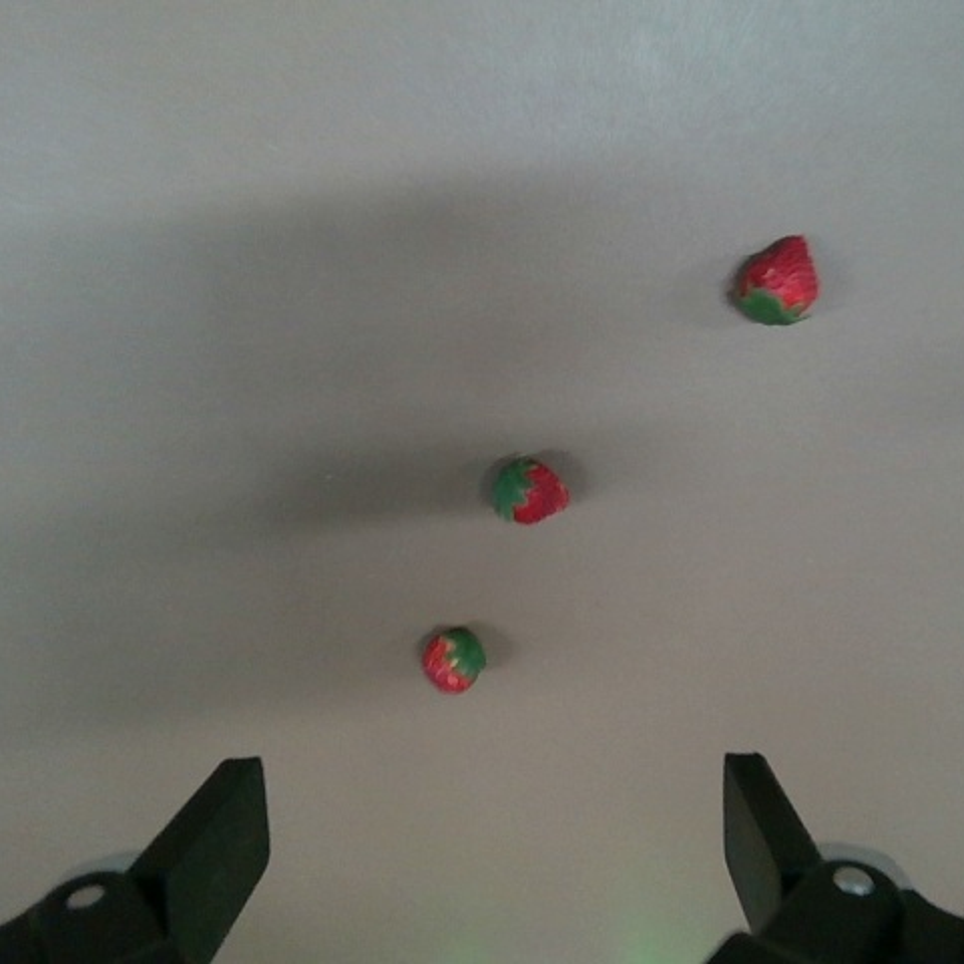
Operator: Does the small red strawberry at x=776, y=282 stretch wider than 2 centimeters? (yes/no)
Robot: Yes.
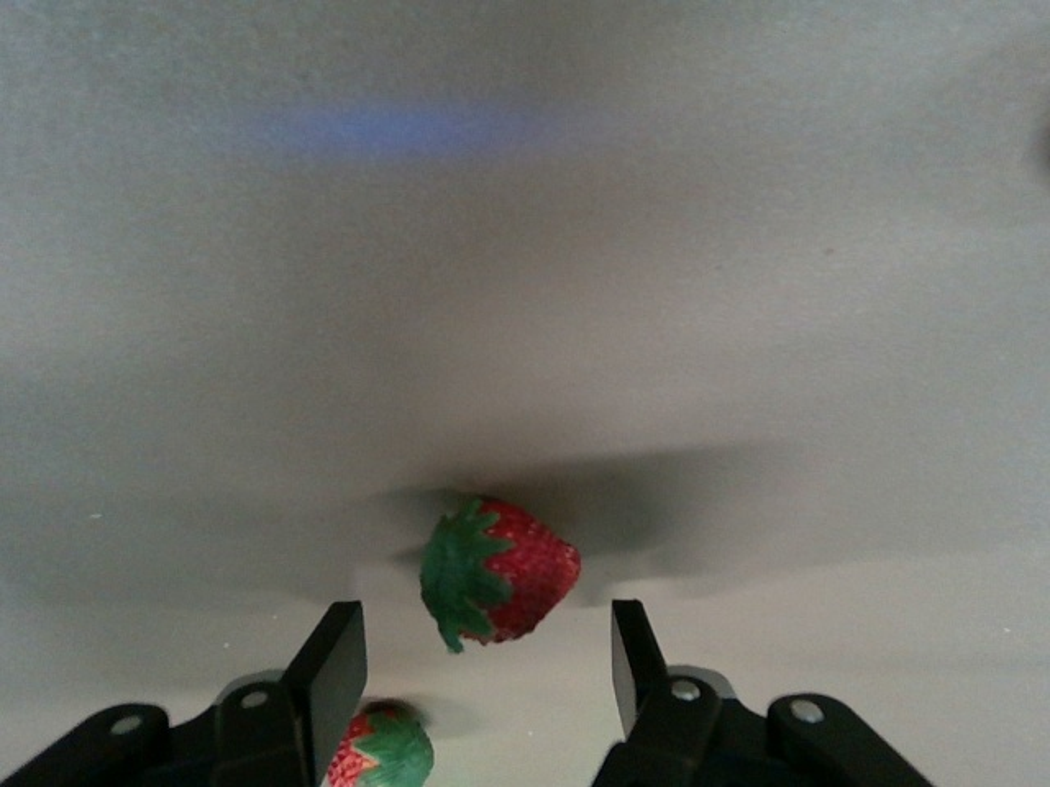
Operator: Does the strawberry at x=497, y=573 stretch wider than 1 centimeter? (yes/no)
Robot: Yes.
